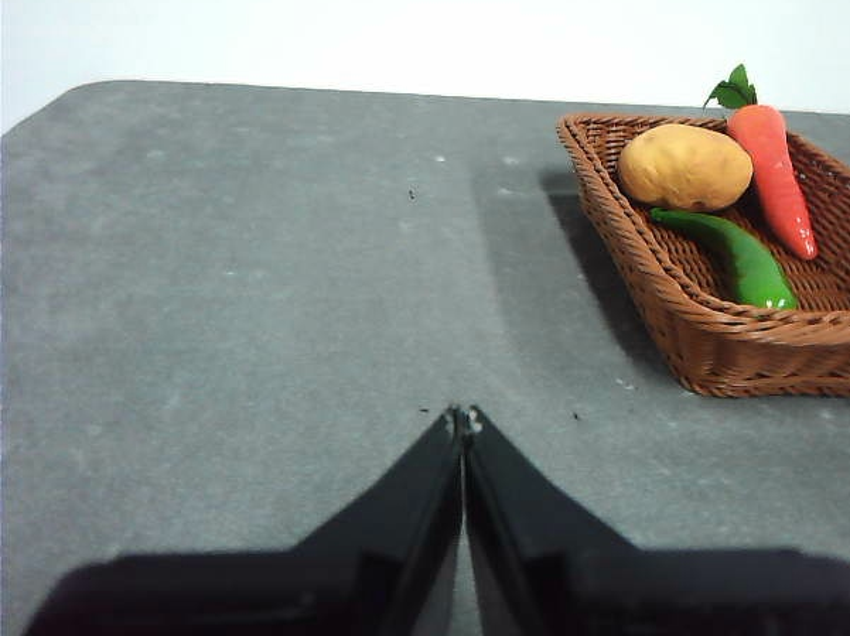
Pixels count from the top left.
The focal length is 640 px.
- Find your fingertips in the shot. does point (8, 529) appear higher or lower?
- lower
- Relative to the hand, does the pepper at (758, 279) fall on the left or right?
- right
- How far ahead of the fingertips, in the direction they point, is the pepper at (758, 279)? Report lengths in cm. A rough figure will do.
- 21 cm
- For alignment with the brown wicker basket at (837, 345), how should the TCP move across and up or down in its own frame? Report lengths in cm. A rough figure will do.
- 16 cm right, then 4 cm down
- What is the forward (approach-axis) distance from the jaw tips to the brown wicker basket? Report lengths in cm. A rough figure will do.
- 13 cm
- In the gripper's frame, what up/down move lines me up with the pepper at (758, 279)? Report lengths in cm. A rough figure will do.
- 4 cm down
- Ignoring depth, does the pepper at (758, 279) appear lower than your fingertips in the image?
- no
